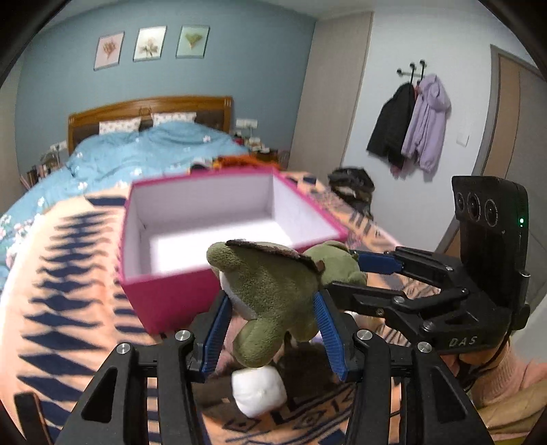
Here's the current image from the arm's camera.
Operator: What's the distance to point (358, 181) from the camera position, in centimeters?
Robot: Depth: 150.7 cm.
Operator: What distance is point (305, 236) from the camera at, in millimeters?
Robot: 358 mm or so.
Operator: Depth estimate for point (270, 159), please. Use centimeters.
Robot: It's roughly 197.7 cm from the lens.
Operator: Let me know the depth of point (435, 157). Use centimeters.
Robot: The camera is 100.2 cm from point (435, 157).
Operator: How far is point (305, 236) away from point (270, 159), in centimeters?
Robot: approx 181.0 cm
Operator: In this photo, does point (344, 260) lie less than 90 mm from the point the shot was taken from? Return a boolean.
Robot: False
